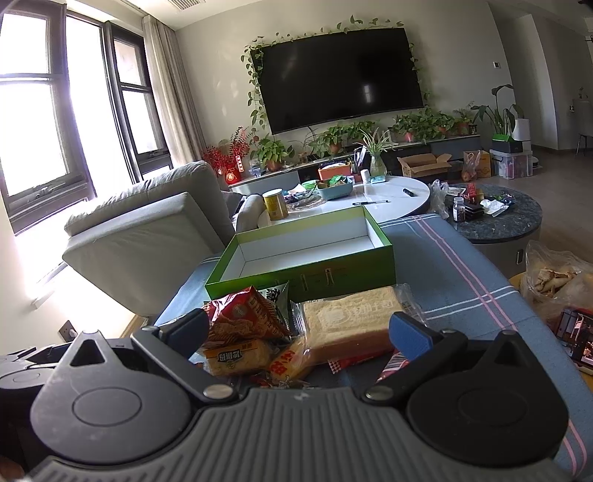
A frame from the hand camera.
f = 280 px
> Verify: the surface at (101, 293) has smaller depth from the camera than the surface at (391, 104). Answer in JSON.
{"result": true}
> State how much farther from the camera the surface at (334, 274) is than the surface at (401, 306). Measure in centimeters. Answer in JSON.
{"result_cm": 9.7}
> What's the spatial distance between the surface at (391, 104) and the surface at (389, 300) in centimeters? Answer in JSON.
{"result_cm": 267.3}
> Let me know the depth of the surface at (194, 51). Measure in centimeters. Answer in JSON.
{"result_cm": 216.0}
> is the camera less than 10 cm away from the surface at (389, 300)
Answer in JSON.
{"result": false}
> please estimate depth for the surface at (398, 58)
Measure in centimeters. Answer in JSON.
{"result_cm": 214.8}
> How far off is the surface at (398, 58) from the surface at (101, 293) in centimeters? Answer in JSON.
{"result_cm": 309.4}
